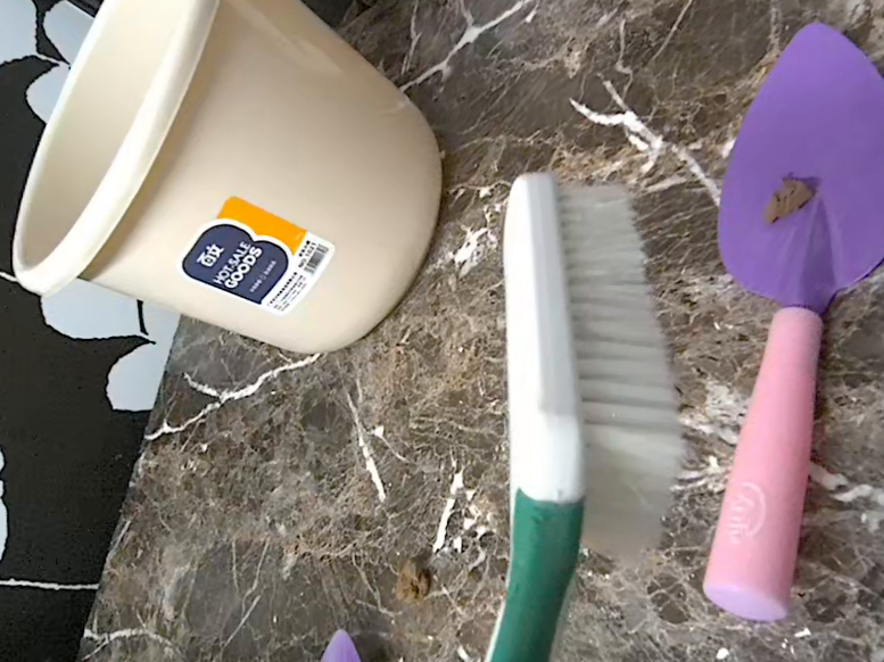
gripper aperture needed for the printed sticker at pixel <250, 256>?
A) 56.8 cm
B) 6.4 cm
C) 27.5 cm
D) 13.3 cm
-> B)
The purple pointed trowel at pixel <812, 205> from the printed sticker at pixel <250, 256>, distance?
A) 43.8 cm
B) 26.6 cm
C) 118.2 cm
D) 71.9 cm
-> B)
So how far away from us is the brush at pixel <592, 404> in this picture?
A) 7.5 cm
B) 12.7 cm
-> B)
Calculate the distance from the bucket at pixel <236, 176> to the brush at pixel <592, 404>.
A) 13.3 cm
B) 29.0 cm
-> B)
